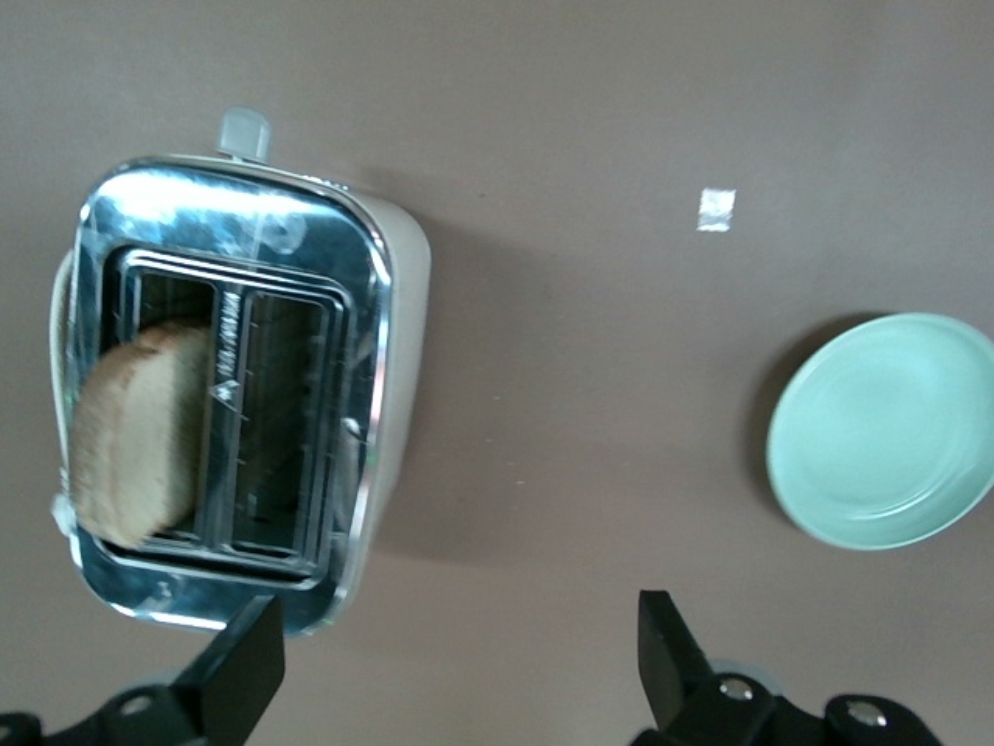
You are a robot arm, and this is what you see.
[request] In the camera image, does the toaster fail to be on the gripper's right?
[reply] Yes.
[request] If you counted objects on each side of the photo's vertical midline, which side's count, left or right, would include the toaster?
[reply] Left.
